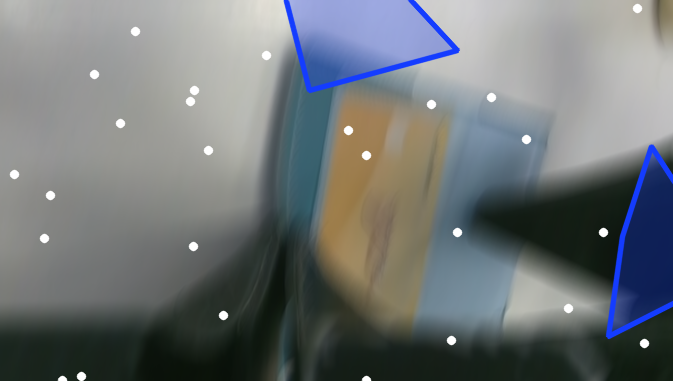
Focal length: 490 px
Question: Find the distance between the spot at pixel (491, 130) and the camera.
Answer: Around 8.7 inches.

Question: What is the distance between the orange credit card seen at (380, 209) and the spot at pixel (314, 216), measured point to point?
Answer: Close to 1.2 inches.

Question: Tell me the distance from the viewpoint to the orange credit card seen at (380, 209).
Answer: Close to 7.1 inches.

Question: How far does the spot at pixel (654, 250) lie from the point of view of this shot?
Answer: About 7.9 inches from the camera.

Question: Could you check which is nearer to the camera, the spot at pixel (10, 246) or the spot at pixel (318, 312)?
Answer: The spot at pixel (318, 312) sits closer.

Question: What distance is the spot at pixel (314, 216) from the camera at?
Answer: Depth: 6.3 inches.

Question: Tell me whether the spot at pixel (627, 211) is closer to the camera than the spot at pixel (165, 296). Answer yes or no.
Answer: No.

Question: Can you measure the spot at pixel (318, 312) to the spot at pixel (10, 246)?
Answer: Around 3.0 inches.

